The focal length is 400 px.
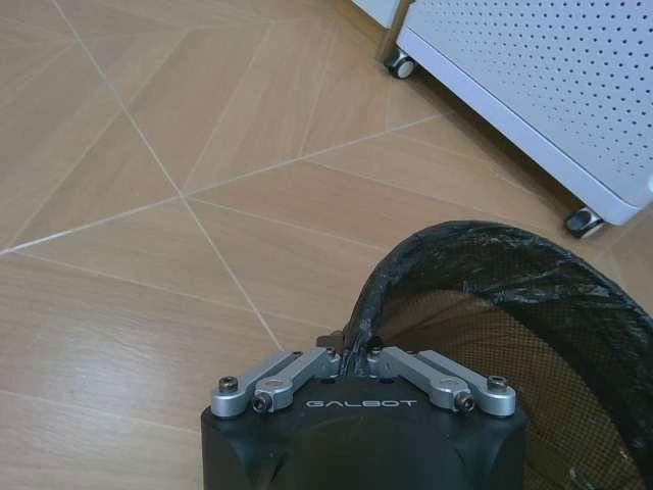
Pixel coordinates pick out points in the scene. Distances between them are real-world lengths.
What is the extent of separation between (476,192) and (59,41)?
0.769 meters

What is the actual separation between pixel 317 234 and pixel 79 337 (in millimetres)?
312

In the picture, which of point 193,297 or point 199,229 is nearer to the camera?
point 193,297

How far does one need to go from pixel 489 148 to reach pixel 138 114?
645 mm

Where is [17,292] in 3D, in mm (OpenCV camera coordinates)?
(-332, 44, 426)

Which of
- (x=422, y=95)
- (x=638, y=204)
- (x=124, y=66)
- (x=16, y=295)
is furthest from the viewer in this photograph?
(x=422, y=95)

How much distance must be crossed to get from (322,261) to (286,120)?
0.974 ft

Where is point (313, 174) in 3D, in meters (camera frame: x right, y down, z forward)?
(-0.023, -0.122, 0.641)

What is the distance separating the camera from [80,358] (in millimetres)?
403

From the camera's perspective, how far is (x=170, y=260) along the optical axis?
0.492 metres

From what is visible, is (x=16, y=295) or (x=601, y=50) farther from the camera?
(x=601, y=50)

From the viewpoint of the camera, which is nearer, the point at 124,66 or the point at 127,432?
the point at 127,432

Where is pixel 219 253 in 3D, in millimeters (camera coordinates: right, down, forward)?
(-138, 4, 514)

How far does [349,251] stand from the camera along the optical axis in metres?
0.566

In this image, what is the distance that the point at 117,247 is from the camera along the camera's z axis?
0.484 metres

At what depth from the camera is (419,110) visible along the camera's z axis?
82.2cm

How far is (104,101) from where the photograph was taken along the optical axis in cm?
62.3

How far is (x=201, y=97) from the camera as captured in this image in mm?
685

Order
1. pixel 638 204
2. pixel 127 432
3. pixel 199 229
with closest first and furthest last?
pixel 127 432
pixel 199 229
pixel 638 204

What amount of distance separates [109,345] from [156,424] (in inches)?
3.86

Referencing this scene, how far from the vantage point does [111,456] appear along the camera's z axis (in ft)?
1.187

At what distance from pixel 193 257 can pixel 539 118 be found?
0.601 metres

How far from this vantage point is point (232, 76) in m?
0.743
